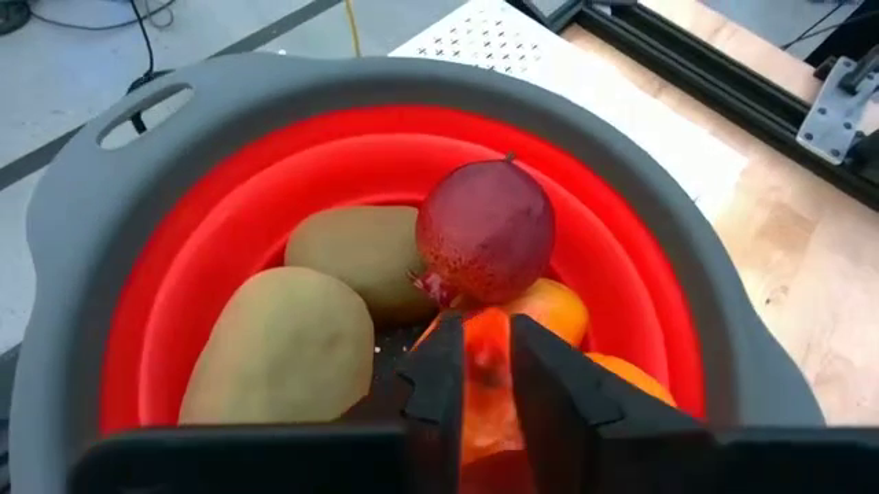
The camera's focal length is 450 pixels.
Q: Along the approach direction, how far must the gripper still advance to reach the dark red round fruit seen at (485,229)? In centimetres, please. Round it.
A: About 3 cm
